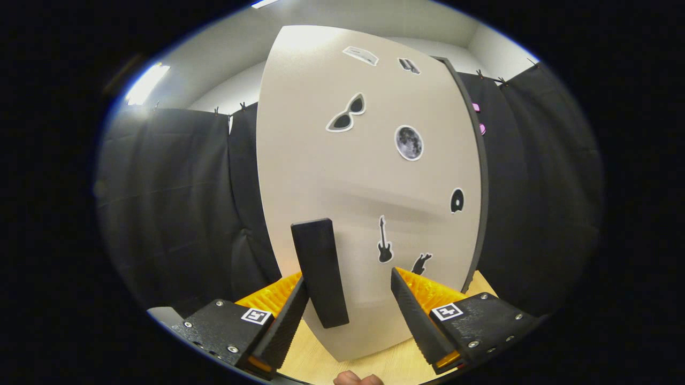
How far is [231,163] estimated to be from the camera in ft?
3.052

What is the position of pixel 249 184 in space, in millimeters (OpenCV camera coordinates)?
(-587, -104, 922)

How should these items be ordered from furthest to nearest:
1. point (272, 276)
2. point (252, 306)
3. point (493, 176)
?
point (272, 276) → point (493, 176) → point (252, 306)

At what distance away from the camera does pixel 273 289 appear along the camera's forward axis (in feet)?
0.341

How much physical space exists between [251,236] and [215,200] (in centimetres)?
34.0

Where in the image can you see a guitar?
(383, 248)

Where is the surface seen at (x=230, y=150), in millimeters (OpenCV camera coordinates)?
(-770, -371, 926)

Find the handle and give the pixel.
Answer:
(320, 273)

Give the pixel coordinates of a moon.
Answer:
[409,143]

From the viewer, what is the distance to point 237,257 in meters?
0.891

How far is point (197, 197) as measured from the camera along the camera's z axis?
75.2 centimetres

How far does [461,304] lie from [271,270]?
1.157 meters

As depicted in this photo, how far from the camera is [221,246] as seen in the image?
2.709 feet

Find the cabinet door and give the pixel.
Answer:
(368, 182)

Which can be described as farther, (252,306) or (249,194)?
(249,194)

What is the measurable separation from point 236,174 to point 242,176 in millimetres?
57

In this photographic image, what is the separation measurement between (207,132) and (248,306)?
1.303m

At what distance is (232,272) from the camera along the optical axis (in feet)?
2.758

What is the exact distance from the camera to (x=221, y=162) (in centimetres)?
89.7

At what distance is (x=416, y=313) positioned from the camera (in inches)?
3.01

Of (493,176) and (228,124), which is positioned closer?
(493,176)
